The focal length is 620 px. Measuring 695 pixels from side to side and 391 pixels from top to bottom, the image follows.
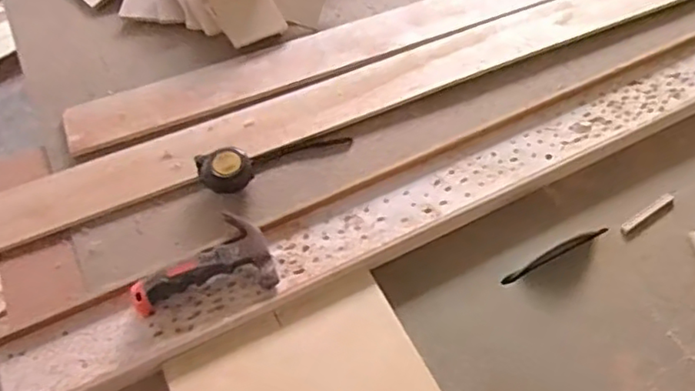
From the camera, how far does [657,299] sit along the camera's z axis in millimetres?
698

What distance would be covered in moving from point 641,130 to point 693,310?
0.263 m

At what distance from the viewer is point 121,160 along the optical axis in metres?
0.870

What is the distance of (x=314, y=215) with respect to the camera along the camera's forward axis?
2.555 ft

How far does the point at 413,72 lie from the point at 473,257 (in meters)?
0.318

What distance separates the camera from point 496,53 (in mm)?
920

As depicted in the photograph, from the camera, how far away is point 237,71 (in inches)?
37.77

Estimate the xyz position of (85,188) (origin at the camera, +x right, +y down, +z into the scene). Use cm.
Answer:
(-34.4, -0.9, 84.8)

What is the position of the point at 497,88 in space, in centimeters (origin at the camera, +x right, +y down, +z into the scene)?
(21.7, -15.5, 88.7)

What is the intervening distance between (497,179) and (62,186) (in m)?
0.573

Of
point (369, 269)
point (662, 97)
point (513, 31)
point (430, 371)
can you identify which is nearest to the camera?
point (430, 371)

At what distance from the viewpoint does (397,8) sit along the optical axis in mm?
1001

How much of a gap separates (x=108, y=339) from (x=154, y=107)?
1.171 ft

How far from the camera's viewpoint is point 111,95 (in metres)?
0.924

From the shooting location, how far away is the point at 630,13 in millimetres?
953

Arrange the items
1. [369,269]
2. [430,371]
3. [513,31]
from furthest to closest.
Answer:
[513,31], [369,269], [430,371]

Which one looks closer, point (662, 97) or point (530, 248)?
point (530, 248)

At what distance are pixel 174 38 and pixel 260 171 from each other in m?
0.311

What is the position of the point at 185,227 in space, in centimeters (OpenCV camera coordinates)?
(-20.7, 4.1, 81.8)

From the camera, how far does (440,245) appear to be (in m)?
0.753

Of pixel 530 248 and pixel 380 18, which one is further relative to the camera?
pixel 380 18

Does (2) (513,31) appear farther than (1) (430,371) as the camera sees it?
Yes

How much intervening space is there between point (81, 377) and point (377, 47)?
60.1 cm
